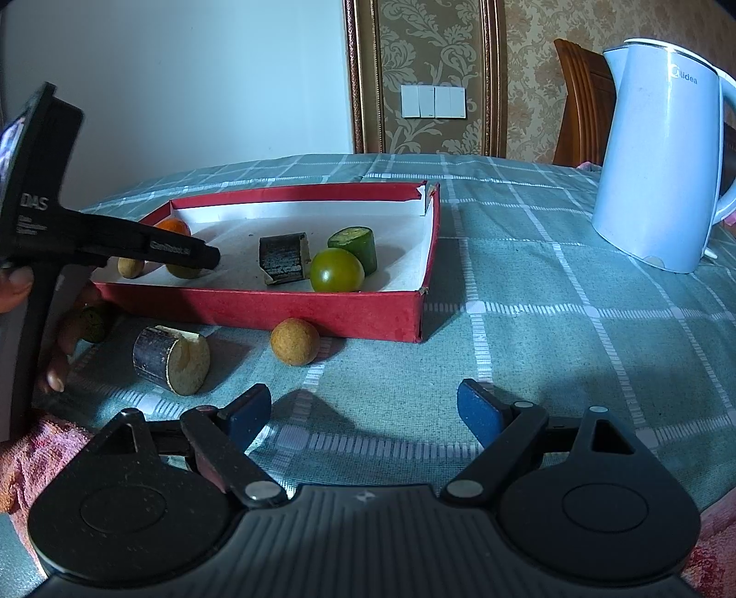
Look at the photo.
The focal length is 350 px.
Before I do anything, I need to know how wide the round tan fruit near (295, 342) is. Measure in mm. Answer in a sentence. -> The breadth of the round tan fruit near (295, 342) is about 26 millimeters.
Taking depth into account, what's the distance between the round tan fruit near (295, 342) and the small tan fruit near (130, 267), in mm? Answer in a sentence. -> The round tan fruit near (295, 342) and the small tan fruit near (130, 267) are 211 millimeters apart.
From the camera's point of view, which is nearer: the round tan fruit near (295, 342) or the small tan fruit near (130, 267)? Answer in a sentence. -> Measured from the camera, the closer of the round tan fruit near (295, 342) and the small tan fruit near (130, 267) is the round tan fruit.
